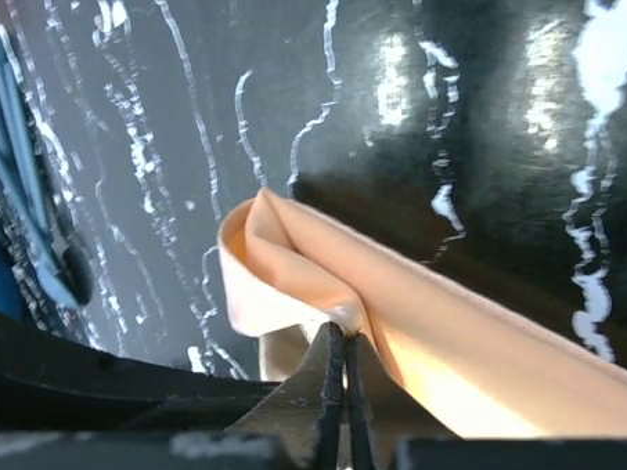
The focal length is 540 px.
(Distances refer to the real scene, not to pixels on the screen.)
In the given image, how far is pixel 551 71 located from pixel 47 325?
19.69 inches

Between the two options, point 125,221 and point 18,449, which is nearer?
point 18,449

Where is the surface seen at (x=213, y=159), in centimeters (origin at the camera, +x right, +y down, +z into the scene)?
(-3.6, -2.7, 20.1)

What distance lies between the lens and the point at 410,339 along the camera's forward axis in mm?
144

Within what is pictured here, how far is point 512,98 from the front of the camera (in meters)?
0.112

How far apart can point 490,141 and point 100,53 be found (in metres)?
0.175

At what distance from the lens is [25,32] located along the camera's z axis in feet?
0.898

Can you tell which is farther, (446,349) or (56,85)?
(56,85)

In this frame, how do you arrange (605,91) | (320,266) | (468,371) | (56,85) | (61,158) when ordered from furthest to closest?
(61,158) > (56,85) > (320,266) > (468,371) > (605,91)

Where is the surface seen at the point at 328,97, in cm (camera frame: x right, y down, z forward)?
(0.4, -3.7, 14.9)

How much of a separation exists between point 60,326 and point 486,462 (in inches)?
19.49

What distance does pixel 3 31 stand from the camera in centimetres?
29.2

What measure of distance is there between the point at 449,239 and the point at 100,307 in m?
0.292

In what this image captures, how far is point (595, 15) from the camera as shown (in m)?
0.095

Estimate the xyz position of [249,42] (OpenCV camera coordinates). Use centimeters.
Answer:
(-1.8, -5.6, 16.3)

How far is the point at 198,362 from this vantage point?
28.7 cm

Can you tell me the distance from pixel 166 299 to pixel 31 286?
0.258 m

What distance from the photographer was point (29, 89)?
0.298m

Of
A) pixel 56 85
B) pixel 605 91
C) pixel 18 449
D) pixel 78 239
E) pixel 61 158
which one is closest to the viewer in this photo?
pixel 18 449

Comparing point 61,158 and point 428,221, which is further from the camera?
point 61,158

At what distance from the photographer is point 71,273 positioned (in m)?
0.381

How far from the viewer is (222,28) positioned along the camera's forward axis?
169 millimetres

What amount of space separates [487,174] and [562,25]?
0.035 m
